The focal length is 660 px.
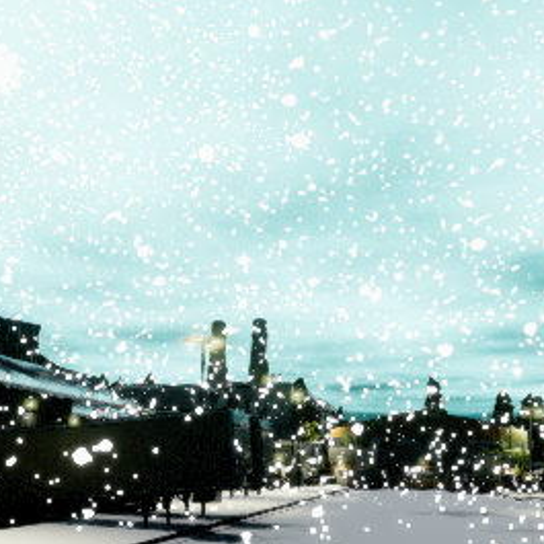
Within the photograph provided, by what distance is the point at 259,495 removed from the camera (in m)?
47.5

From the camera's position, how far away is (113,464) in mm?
22407

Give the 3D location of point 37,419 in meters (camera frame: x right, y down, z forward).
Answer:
(-14.03, 8.91, 36.95)

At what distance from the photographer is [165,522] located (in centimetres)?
2433

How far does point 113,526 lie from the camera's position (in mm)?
22089

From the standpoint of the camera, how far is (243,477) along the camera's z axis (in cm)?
2233

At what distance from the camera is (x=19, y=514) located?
1114 inches

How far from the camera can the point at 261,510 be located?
3255 cm

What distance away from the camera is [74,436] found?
23047 mm

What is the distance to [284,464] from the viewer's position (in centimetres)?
6832
